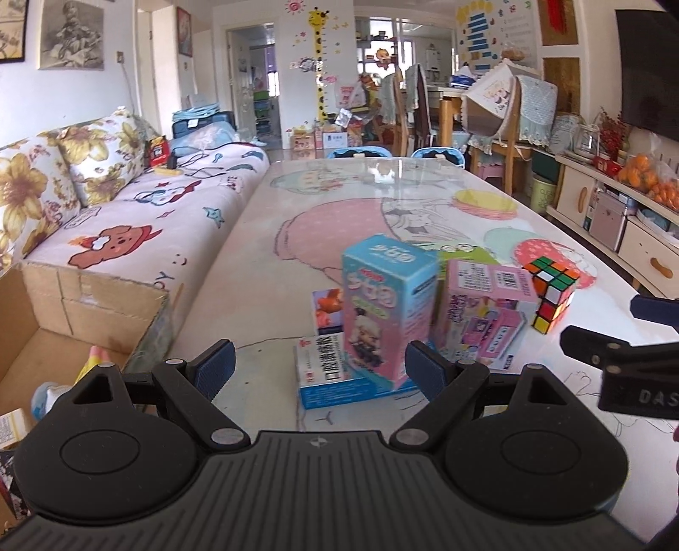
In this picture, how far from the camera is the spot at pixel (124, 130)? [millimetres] 977
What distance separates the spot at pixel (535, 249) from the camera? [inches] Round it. 14
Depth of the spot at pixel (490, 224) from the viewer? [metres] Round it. 0.44
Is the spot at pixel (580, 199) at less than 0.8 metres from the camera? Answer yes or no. no
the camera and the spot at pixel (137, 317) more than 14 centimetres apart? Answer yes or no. yes
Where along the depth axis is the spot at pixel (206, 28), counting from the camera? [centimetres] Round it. 283
